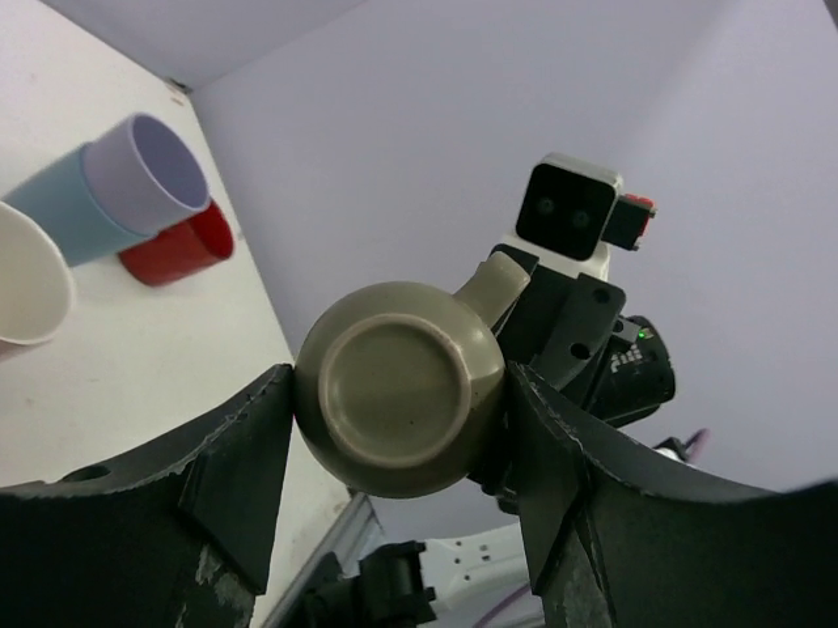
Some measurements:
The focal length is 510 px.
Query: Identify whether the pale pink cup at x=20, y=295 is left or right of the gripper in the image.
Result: left
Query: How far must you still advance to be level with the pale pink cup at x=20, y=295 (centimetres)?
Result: 11.9
